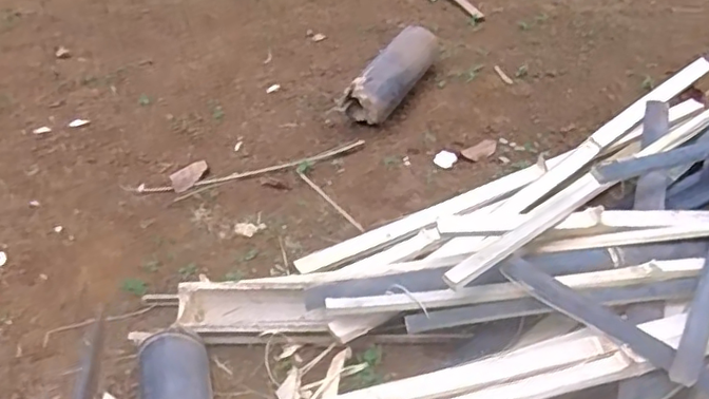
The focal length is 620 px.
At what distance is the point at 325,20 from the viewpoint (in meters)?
1.723

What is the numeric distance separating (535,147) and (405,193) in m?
0.314

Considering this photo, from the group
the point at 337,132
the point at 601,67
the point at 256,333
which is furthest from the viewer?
the point at 601,67

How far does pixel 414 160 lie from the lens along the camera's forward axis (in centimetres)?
125.1

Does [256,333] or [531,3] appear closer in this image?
[256,333]

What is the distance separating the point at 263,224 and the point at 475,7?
926 millimetres

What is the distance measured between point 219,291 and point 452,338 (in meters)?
0.352

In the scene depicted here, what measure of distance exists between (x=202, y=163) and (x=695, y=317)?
912 millimetres

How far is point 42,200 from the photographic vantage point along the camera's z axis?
118.2 centimetres

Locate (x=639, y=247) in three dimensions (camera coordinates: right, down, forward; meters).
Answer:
(0.402, 0.068, 0.879)

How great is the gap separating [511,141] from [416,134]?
0.644ft

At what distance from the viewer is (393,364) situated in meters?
0.874

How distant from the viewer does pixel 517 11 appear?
5.568 ft

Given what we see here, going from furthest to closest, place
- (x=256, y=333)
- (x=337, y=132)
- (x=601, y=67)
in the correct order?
(x=601, y=67)
(x=337, y=132)
(x=256, y=333)

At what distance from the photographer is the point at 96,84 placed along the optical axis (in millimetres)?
1549

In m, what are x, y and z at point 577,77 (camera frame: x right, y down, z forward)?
(0.519, -0.283, 1.451)

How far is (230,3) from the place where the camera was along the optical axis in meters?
1.892

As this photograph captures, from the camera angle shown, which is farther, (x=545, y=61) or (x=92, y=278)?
(x=545, y=61)

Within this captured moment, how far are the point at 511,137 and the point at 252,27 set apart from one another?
0.834 metres

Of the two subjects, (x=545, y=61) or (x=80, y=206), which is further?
(x=545, y=61)

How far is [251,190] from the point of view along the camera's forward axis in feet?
3.958

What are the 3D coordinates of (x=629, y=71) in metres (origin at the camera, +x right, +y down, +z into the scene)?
(0.643, -0.300, 1.460)

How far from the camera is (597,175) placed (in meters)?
0.929
